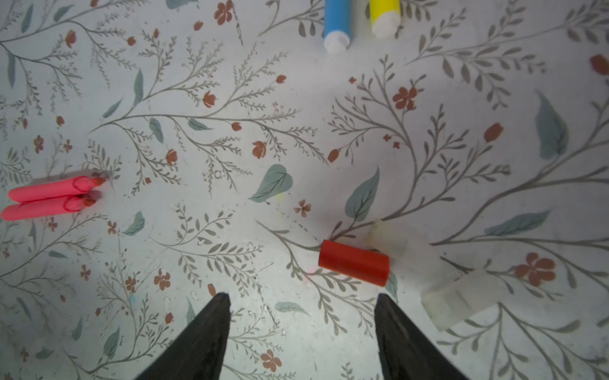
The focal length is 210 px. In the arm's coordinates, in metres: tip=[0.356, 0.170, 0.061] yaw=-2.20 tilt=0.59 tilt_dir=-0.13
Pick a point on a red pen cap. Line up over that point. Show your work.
Red pen cap: pixel (362, 264)
Where the gripper would land: (320, 270)
Error right in the picture ≈ 0.027 m
Error up in the picture ≈ 0.011 m
Picture right, in the arm's axes = (cos(yaw), sin(yaw)) = (cos(-2.20), sin(-2.20)) = (-0.589, -0.808)
Picture up, in the arm's axes = (-sin(yaw), cos(yaw)) = (0.808, -0.589)
Move = error right × picture right + error up × picture up = 0.027 × (-0.589, -0.808) + 0.011 × (0.808, -0.589) = (-0.007, -0.028) m
New position = tip + move = (0.356, 0.170) + (-0.007, -0.028) = (0.349, 0.142) m
Distance to move = √((-0.007)² + (-0.028)²) = 0.029 m
Lined up to begin with (within 0.02 m)? 0.029 ≥ 0.02, so no
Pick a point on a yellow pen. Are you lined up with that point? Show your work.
Yellow pen: pixel (385, 19)
Where the gripper would land: (320, 270)
Error right in the picture ≈ 0.040 m
Error up in the picture ≈ 0.137 m
Picture right, in the arm's axes = (cos(yaw), sin(yaw)) = (cos(-2.20), sin(-2.20)) = (-0.589, -0.808)
Picture up, in the arm's axes = (-sin(yaw), cos(yaw)) = (0.808, -0.589)
Move = error right × picture right + error up × picture up = 0.040 × (-0.589, -0.808) + 0.137 × (0.808, -0.589) = (0.087, -0.113) m
New position = tip + move = (0.356, 0.170) + (0.087, -0.113) = (0.443, 0.057) m
Distance to move = √(0.087² + (-0.113)²) = 0.143 m
Lined up (within 0.02 m)? 0.143 ≥ 0.02, so no
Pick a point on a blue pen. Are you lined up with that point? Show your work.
Blue pen: pixel (337, 19)
Where the gripper would land: (320, 270)
Error right in the picture ≈ 0.014 m
Error up in the picture ≈ 0.141 m
Picture right, in the arm's axes = (cos(yaw), sin(yaw)) = (cos(-2.20), sin(-2.20)) = (-0.589, -0.808)
Picture up, in the arm's axes = (-sin(yaw), cos(yaw)) = (0.808, -0.589)
Move = error right × picture right + error up × picture up = 0.014 × (-0.589, -0.808) + 0.141 × (0.808, -0.589) = (0.106, -0.094) m
New position = tip + move = (0.356, 0.170) + (0.106, -0.094) = (0.462, 0.076) m
Distance to move = √(0.106² + (-0.094)²) = 0.142 m
Lined up (within 0.02 m)? 0.142 ≥ 0.02, so no
